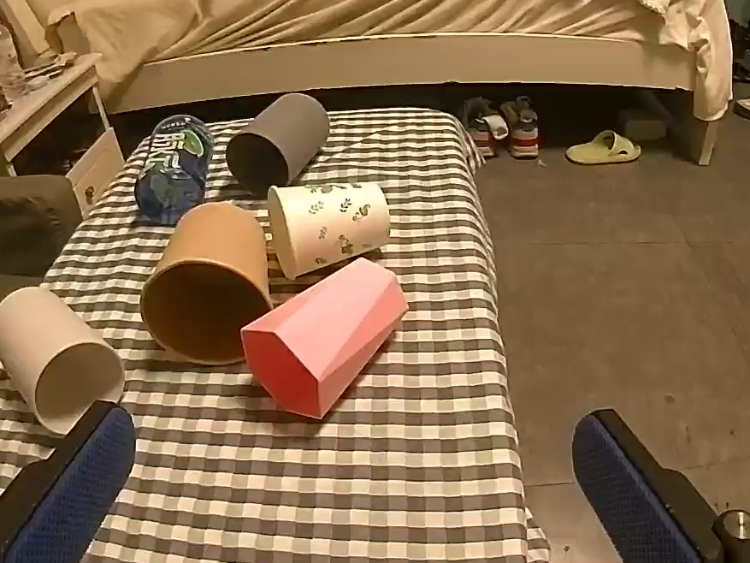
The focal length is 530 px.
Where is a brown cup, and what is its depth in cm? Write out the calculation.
Pixel: (207, 285)
Edges: (176, 355), (251, 214)
Size in pixels = sqrt((251 - 176)^2 + (355 - 214)^2) = 160 px
True size: about 11.5 cm
Depth = focal length * true size / size in pixels = 530 * 11.5 / 160 = 38.1 cm
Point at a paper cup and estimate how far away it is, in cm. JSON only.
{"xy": [21, 331], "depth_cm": 30.1}
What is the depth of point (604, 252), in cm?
114.5
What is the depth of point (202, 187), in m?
0.475
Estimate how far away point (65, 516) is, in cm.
7.3
